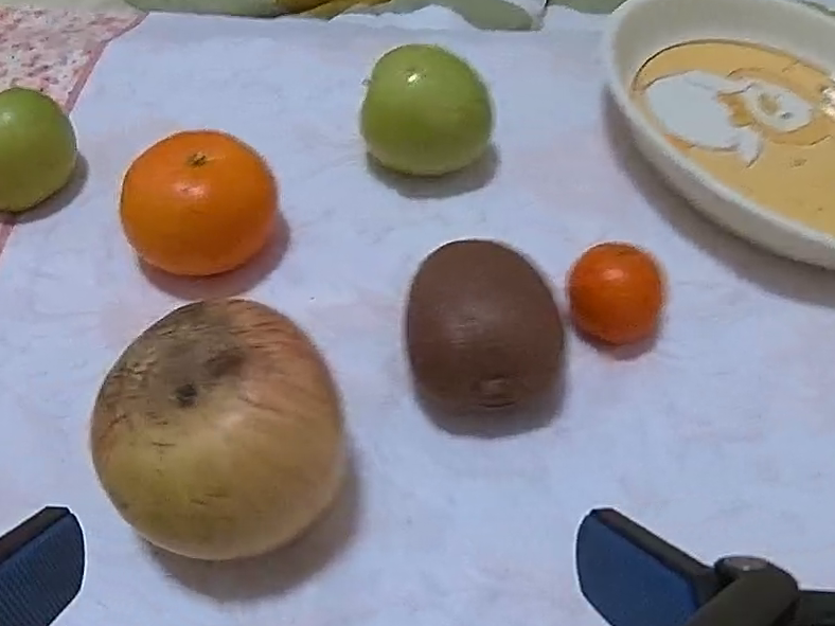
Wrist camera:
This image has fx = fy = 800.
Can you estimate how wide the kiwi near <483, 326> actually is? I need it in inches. 2.0 in
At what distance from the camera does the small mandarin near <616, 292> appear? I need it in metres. 0.257 m
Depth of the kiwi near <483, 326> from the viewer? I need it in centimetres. 23.8 cm
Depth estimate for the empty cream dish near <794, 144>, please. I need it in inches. 13.1 in
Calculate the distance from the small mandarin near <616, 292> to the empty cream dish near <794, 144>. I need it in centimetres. 16.9 cm
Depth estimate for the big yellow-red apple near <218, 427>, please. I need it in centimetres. 19.6 cm
